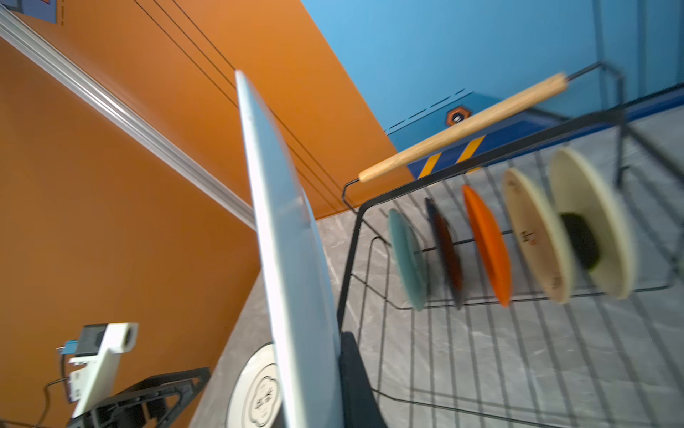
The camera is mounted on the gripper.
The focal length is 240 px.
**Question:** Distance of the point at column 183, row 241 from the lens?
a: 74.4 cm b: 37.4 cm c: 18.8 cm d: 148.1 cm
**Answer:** a

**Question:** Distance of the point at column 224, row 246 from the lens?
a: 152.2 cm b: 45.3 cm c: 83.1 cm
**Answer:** c

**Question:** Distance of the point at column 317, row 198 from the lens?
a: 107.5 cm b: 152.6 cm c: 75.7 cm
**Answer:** c

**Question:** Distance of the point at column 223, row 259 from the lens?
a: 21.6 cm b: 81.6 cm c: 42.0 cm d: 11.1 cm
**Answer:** b

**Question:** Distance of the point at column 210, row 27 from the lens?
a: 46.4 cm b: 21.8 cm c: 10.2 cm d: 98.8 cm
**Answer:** a

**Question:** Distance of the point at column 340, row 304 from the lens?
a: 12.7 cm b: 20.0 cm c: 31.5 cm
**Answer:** c

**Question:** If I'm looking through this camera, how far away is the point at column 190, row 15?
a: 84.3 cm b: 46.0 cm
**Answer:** b

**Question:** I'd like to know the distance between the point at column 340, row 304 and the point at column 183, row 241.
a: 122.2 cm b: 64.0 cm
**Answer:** b

